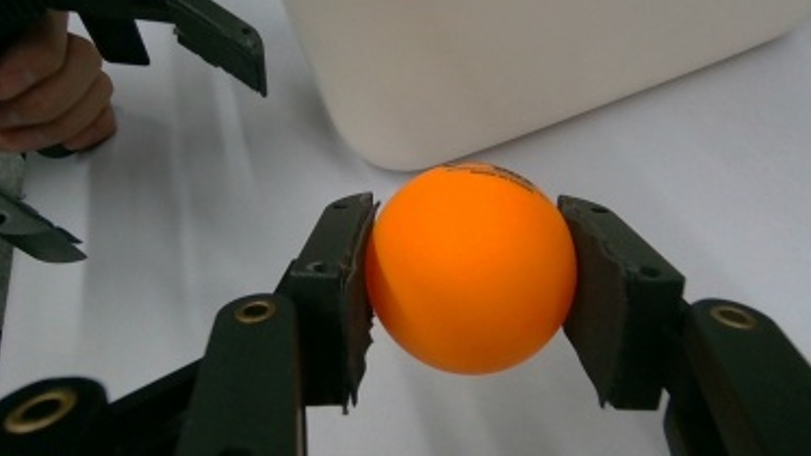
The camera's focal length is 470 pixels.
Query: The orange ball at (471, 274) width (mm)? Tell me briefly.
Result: Best guess: 32 millimeters.
